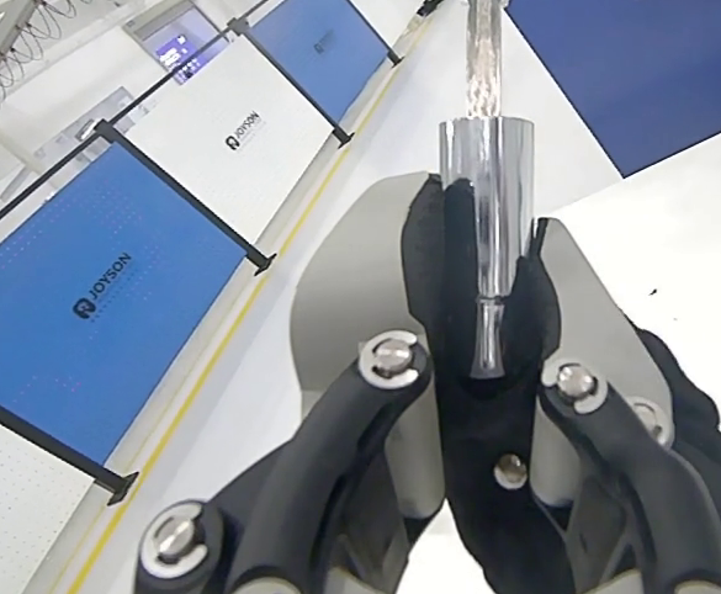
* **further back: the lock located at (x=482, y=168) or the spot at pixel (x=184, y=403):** spot at pixel (x=184, y=403)
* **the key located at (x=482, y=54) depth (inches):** 5
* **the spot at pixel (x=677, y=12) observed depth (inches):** 21
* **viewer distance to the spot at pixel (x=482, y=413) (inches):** 4
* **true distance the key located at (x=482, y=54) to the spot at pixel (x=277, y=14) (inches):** 195
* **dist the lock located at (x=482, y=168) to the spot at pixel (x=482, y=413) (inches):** 2
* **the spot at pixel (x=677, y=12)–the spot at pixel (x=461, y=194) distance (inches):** 23
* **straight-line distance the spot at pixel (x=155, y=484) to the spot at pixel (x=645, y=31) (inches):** 104
